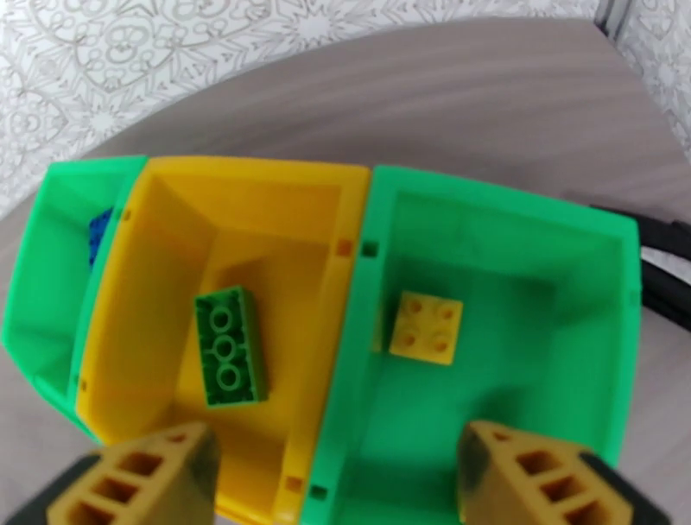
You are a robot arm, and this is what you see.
### To push the yellow lego at pixel (424, 326) away from the green lego at pixel (227, 344), should I put my hand on the right or left side of the yellow lego at pixel (424, 326), as seen from the camera?
left

### Would choosing the green lego at pixel (227, 344) be an error if the request was for whichever of the green lego at pixel (227, 344) and the yellow lego at pixel (424, 326) is further left in the image?
no

### Suppose a camera move to centre the green bin at pixel (509, 328) is too large. Which side of centre will the green bin at pixel (509, 328) end up on, right or left?
left

